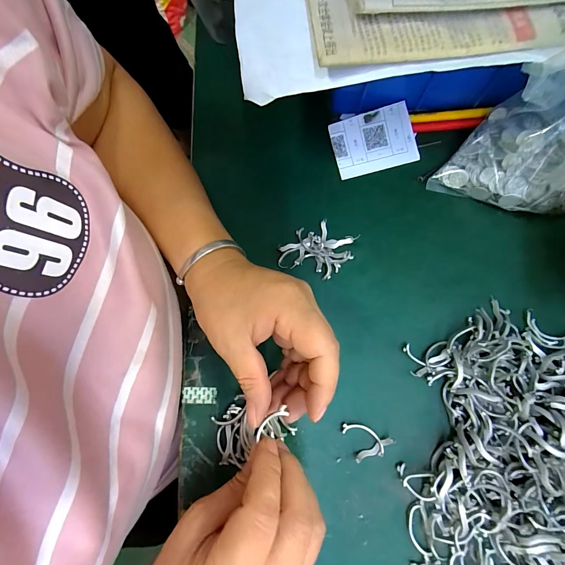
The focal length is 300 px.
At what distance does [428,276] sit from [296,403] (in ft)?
0.549

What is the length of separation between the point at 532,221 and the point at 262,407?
0.286 m

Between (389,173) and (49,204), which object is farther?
(389,173)

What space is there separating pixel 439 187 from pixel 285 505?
0.276m

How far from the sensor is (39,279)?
13.9cm

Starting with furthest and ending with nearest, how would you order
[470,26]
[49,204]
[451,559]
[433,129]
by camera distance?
[433,129]
[451,559]
[470,26]
[49,204]

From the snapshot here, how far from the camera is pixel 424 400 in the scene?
23.9 cm

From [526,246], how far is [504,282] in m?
0.042

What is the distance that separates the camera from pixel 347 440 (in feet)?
0.772

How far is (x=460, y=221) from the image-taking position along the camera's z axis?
10.80 inches

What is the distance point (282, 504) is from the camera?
15.7 centimetres

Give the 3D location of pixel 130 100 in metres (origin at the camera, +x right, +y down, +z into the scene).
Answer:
(-0.120, -0.144, 0.237)

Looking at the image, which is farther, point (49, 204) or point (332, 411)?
point (332, 411)

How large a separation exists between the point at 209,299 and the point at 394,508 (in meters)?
0.211

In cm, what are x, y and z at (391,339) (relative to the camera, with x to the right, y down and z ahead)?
(9.1, 4.7, 25.1)

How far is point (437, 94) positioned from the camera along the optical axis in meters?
0.269

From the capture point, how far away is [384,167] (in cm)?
28.2

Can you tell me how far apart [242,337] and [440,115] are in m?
0.277

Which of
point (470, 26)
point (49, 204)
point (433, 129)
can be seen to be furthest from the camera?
point (433, 129)

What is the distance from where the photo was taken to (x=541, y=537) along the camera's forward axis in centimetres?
20.5

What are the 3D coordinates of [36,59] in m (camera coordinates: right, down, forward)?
(-0.105, -0.095, 0.127)

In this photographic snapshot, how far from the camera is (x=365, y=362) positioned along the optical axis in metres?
0.248

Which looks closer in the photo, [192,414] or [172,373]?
[172,373]
